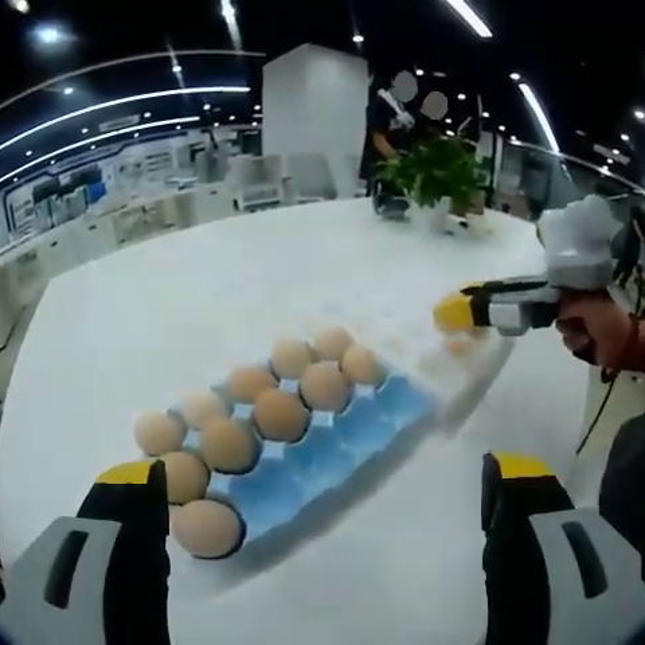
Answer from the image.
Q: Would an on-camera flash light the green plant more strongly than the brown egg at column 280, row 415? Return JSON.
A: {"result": "no"}
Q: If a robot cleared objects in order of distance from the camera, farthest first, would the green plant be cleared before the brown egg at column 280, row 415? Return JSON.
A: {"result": "yes"}
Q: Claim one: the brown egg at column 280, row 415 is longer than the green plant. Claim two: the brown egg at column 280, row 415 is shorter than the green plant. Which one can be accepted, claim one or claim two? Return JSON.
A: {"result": "claim two"}
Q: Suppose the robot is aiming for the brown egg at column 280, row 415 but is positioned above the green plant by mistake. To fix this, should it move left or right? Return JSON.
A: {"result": "left"}
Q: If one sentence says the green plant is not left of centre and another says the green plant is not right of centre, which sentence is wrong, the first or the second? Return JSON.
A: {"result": "the second"}
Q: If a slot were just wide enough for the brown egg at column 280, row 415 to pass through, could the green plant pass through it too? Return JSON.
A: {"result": "no"}
